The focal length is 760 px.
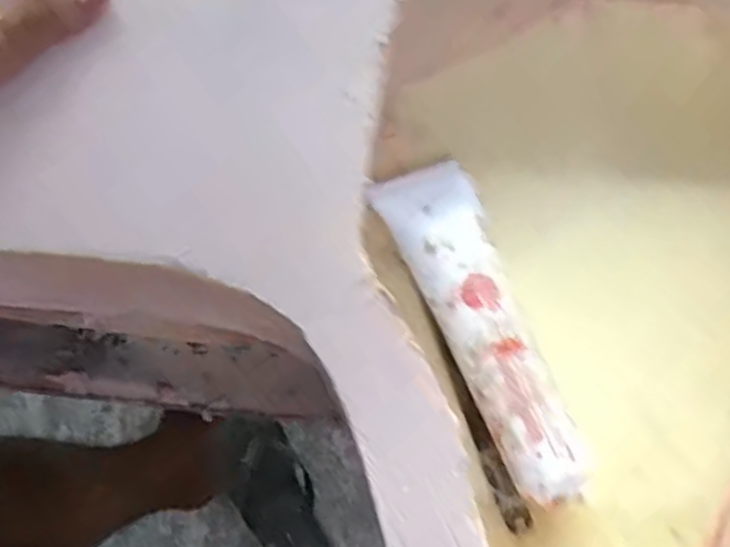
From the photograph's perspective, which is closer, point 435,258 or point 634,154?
point 435,258

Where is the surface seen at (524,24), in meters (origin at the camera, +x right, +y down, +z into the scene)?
(0.085, -0.133, 0.406)

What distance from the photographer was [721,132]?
42.0cm

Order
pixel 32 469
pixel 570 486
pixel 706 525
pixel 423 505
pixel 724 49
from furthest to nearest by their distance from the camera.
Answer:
pixel 32 469 > pixel 724 49 > pixel 706 525 > pixel 570 486 > pixel 423 505

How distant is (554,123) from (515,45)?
0.048 m

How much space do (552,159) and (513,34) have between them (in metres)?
0.070

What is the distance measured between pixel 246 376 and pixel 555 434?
17.4 centimetres

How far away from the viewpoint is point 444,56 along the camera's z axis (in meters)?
0.396

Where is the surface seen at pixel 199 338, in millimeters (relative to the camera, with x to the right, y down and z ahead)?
(-90, 35, 416)

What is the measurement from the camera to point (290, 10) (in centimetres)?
30.9

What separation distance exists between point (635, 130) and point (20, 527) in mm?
524

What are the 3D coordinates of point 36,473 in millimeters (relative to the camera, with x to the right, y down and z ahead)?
(-253, 154, 589)

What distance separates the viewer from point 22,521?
0.586 metres

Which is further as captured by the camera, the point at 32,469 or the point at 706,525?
the point at 32,469

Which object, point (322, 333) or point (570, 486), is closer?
point (322, 333)

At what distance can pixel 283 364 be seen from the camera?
1.372 feet

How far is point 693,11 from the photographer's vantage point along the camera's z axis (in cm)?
40.0

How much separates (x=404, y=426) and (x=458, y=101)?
19.7 centimetres

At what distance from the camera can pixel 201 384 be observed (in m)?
0.416

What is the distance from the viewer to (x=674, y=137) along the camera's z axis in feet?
1.399

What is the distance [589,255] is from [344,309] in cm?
16.0

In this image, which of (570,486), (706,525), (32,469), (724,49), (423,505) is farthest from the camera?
(32,469)

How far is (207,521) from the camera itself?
1090 millimetres
